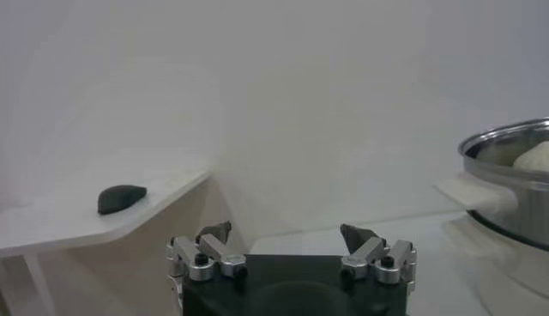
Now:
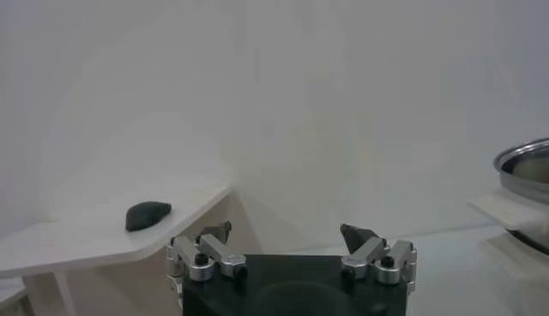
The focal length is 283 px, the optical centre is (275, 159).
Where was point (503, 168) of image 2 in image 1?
[467, 153]
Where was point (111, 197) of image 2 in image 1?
[85, 180]
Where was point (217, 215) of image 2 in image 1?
[195, 199]
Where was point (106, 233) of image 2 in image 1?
[78, 217]
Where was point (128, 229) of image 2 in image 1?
[100, 213]
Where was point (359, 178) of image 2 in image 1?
[336, 164]
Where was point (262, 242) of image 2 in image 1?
[240, 227]
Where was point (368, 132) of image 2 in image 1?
[346, 119]
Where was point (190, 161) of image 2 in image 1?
[167, 144]
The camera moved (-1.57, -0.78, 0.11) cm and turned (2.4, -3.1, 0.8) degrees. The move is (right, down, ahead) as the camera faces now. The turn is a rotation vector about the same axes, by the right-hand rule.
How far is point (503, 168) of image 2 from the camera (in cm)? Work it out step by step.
Same point in image 1: (467, 153)
Lens distortion: small
Without the rotation = (467, 153) rotated by (-2.4, 3.1, -0.8) degrees = (490, 162)
Disparity in x = 490 - 503 = -13 px
Pixels from centre = 490 - 275 = 215 px
Depth = (focal length * move right - pixels from centre * move ahead) / disparity = (283 * (-1.57) - 215 * 0.11) / (-13) = (-444.31 - 23.65) / (-13) = -467.96 / (-13) = 36.0 cm
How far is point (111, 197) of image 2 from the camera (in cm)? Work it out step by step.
Same point in image 1: (85, 180)
Lens distortion: small
Without the rotation = (85, 180) rotated by (-2.4, 3.1, -0.8) degrees = (106, 194)
Disparity in x = 106 - 111 = -5 px, too small to triangulate
Estimated depth ~ 79.2 cm
